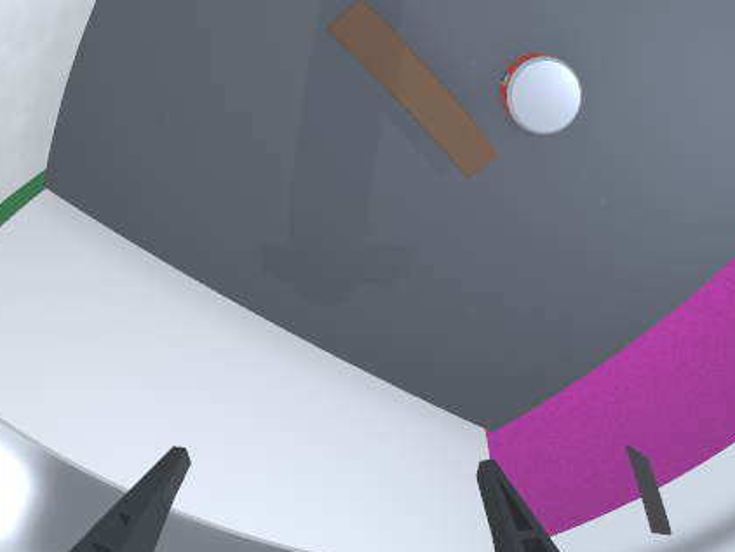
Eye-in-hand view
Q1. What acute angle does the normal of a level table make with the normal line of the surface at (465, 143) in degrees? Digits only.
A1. 0

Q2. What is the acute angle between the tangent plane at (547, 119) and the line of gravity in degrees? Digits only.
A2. 90

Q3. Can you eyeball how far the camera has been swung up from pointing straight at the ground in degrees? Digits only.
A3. 37

